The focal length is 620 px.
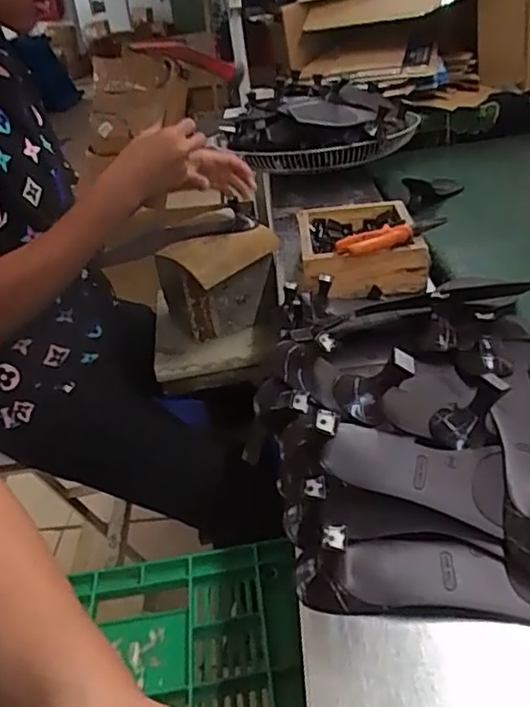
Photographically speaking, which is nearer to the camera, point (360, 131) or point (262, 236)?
point (262, 236)

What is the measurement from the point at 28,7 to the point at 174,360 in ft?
1.748

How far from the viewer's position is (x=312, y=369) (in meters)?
0.532

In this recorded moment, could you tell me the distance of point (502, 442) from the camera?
468 millimetres

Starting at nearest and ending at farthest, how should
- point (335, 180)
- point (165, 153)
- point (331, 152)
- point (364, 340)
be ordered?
1. point (364, 340)
2. point (165, 153)
3. point (331, 152)
4. point (335, 180)

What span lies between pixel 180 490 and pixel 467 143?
1272 mm

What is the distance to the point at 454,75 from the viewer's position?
176.3 centimetres

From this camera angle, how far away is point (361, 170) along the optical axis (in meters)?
1.400

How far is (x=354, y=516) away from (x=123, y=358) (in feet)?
2.035

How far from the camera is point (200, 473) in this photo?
0.979 meters

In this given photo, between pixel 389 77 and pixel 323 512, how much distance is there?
1507 millimetres

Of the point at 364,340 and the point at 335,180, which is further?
the point at 335,180

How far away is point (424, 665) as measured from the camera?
370 millimetres

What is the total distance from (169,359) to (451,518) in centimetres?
60.4

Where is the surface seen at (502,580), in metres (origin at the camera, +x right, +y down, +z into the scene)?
(0.149, 0.142, 0.401)

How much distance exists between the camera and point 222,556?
73.6 cm

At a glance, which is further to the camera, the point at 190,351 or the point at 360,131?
the point at 360,131

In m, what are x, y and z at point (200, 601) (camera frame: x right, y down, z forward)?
(-0.073, 0.277, 0.719)

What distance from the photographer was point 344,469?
44.0 cm

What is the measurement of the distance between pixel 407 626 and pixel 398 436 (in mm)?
125

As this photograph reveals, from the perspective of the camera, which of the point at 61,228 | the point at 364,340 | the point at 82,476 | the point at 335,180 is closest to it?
the point at 364,340

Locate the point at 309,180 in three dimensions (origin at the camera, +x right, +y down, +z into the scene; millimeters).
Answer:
(104, -406, 1430)

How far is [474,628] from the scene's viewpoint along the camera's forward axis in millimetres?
390
